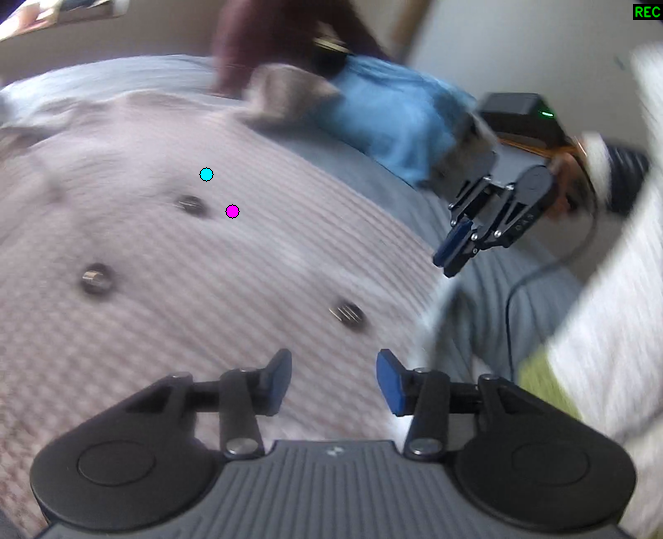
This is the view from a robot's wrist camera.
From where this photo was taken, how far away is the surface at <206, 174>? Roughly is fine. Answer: about 12 inches
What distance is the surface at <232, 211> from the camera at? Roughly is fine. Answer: about 12 inches
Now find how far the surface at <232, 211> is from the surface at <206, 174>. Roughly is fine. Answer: about 3 inches
